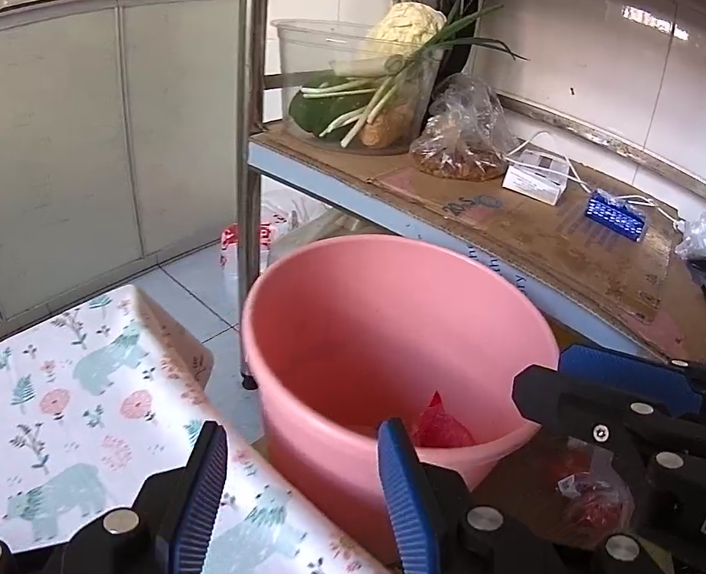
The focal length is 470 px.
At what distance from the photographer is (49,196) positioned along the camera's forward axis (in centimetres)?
83.1

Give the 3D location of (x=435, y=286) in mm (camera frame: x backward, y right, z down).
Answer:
(-415, 73, -1)

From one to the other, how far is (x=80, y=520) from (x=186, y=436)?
83 mm

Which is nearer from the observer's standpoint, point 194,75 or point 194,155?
point 194,75

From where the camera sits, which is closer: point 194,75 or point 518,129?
point 518,129

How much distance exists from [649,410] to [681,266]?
0.471 metres

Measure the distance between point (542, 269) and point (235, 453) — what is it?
30.7 centimetres

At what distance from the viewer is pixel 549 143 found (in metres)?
0.727

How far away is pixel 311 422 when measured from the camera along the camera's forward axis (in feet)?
0.776

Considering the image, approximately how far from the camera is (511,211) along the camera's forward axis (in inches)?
18.74

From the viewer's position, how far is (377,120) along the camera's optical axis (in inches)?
21.17

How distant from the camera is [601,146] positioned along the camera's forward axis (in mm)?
669

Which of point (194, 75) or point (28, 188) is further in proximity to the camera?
point (194, 75)

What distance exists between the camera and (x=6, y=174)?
728mm

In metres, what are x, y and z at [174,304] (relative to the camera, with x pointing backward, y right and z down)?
(-1.073, -0.428, 0.041)

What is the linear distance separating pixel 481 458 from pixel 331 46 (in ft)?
1.497

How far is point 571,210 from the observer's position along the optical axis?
505 mm
